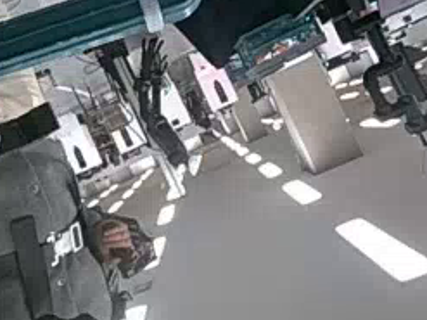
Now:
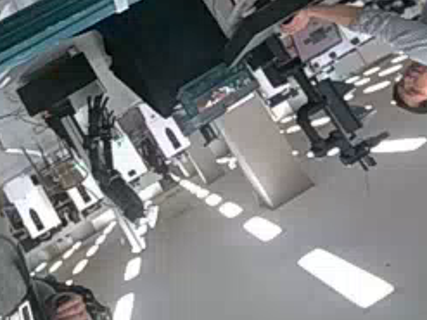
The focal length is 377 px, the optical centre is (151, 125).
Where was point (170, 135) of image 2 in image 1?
[218, 88]
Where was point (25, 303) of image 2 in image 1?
[75, 224]
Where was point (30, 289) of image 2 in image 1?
[80, 212]
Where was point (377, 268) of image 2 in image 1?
[422, 246]
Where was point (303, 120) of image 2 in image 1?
[372, 80]
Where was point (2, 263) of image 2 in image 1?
[57, 184]
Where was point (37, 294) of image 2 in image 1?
[86, 219]
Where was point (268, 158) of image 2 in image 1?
[318, 122]
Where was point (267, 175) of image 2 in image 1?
[314, 139]
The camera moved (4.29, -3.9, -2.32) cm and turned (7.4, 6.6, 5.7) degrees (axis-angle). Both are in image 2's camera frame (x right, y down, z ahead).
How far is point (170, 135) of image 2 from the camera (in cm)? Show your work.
Match in image 1: (218, 88)
Lens distortion: small
Without the rotation = (218, 88) rotated by (-7.4, -6.6, -5.7) degrees = (172, 133)
Parallax in x = 172 - 170 = 2 px, too small to triangulate
Estimated depth: about 684.8 cm
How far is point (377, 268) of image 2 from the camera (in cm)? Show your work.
Match in image 1: (422, 246)
Lens distortion: too large to triangulate
Estimated depth: about 315.6 cm
